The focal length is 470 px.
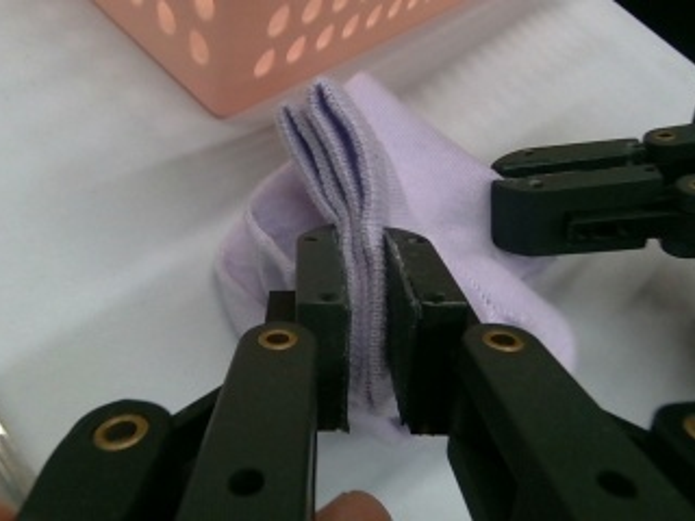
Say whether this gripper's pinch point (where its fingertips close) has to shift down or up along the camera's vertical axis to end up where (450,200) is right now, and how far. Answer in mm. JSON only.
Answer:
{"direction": "up", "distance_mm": 24}

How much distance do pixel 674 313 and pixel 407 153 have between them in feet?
0.469

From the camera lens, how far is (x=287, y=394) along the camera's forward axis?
0.202 feet

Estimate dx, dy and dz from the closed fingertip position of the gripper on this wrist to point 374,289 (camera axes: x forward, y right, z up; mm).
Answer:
(-18, 4, 2)

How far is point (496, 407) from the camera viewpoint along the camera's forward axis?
6.2 cm

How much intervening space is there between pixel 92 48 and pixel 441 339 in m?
0.152

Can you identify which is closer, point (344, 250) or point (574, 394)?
point (574, 394)

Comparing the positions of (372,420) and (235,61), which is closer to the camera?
(372,420)

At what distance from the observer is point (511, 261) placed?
0.458 feet

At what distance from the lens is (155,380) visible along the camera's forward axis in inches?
4.42

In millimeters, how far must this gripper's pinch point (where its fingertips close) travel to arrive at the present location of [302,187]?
30

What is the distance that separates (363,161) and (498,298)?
0.158ft

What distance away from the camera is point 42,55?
14.4cm

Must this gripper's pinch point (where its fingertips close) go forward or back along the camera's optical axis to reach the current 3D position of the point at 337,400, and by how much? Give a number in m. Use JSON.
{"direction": "back", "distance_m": 0.032}

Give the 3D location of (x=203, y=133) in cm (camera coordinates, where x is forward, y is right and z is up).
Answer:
(15.4, -4.8, 4.2)

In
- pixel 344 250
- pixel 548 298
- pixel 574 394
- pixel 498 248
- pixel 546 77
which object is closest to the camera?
pixel 574 394

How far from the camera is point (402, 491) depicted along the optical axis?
0.123m

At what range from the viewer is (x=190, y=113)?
15.5 centimetres

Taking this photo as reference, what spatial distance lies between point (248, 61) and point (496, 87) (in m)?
0.140

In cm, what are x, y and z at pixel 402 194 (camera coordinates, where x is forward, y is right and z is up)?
(11.2, 1.3, 1.6)

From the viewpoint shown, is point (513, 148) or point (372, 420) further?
point (513, 148)

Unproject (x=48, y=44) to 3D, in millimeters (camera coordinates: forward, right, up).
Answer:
(147, -98, 71)

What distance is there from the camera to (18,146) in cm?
12.7

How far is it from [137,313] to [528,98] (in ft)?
0.687

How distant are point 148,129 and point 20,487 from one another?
104mm

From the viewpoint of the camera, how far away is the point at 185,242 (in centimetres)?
13.3

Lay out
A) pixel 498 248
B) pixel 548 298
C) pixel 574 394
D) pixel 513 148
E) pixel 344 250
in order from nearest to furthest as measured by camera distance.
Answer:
pixel 574 394
pixel 344 250
pixel 498 248
pixel 548 298
pixel 513 148
